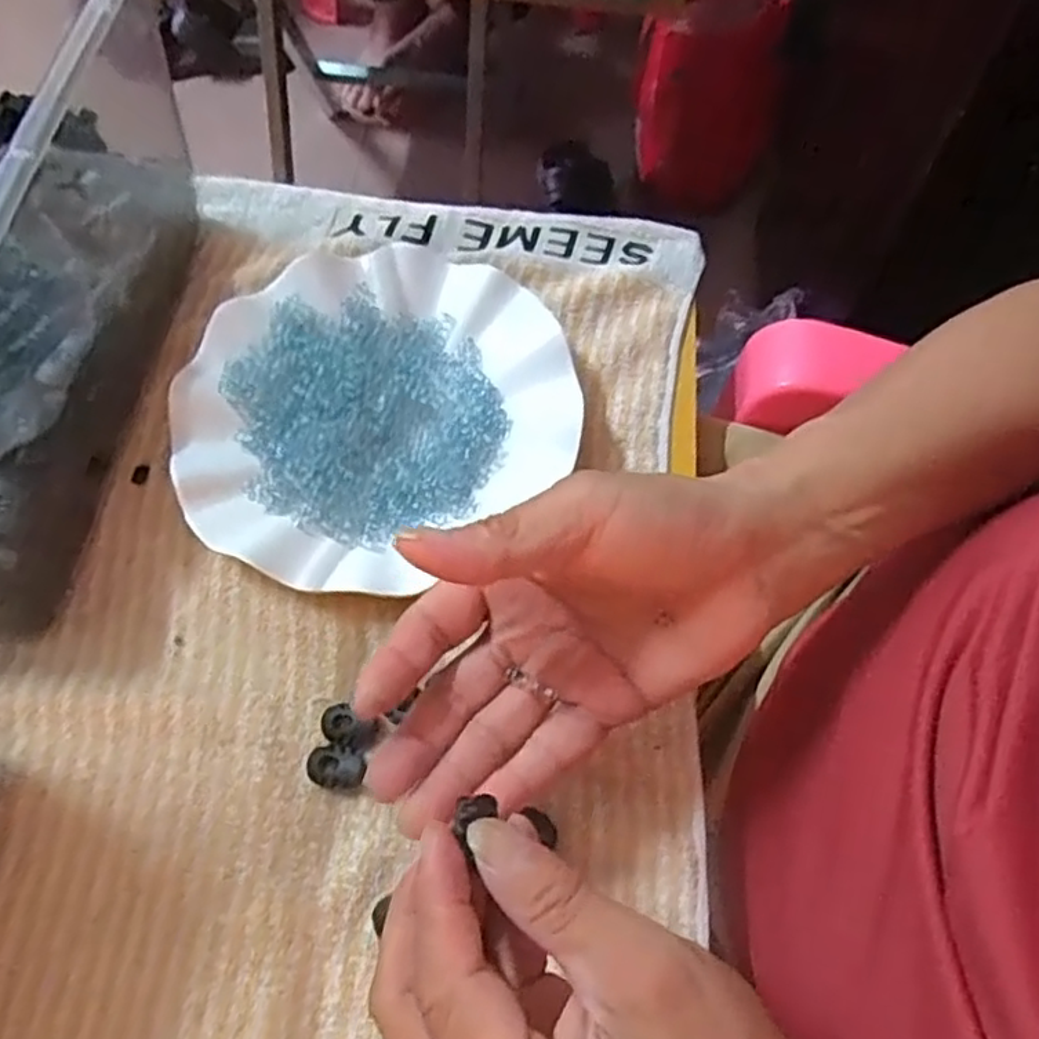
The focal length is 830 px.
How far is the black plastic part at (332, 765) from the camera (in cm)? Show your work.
Opposite edges: (305, 768), (366, 768)
Physical span ≈ 2.5 cm
Span in the image = 366 − 305 = 61 px
Distance from the camera = focal length × physical span / span in the image = 830 × 2.5 / 61 = 34.0 cm
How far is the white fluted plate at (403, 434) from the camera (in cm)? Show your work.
Opposite edges: (169, 421), (585, 421)
Physical span ≈ 19.7 cm
Span in the image = 585 − 169 = 416 px
Distance from the camera = focal length × physical span / span in the image = 830 × 19.7 / 416 = 39.3 cm
